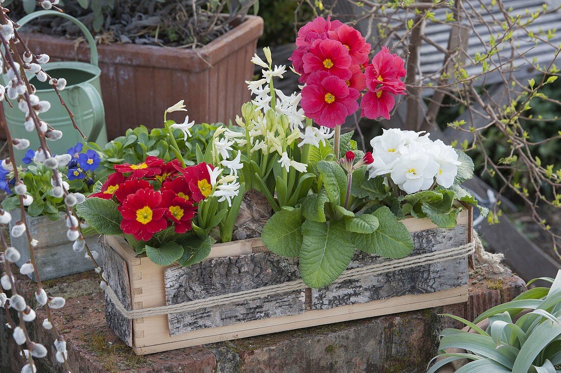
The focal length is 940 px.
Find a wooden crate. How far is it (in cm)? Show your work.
Pixel: (273, 311)
Opposite edges: (107, 305), (466, 271)
Size in the image = √((466 − 107)² + (305 − 271)²) = 361 px
Actual size ≈ 36.9 cm
Distance from the camera = focal length × actual size ÷ size in the image = 940 × 36.9 ÷ 361 = 96.1 cm
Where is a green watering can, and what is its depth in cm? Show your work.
Pixel: (72, 96)
Opposite edges: (57, 153), (76, 20)
Size in the image = √((76 − 57)² + (153 − 20)²) = 134 px
Actual size ≈ 18.5 cm
Distance from the camera = focal length × actual size ÷ size in the image = 940 × 18.5 ÷ 134 = 129.8 cm
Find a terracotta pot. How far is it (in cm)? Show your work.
Pixel: (167, 76)
Opposite edges: (33, 51), (252, 74)
Size in the image = √((252 − 33)² + (74 − 51)²) = 220 px
Actual size ≈ 34.7 cm
Distance from the camera = focal length × actual size ÷ size in the image = 940 × 34.7 ÷ 220 = 148.3 cm
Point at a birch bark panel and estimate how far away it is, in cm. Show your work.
Pixel: (400, 277)
Opposite edges: (312, 304), (465, 241)
Size in the image = √((465 − 312)² + (304 − 241)²) = 165 px
Actual size ≈ 17.6 cm
Distance from the camera = focal length × actual size ÷ size in the image = 940 × 17.6 ÷ 165 = 100.3 cm
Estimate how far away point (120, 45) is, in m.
1.48
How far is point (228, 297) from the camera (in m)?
0.94
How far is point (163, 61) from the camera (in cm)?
144.8
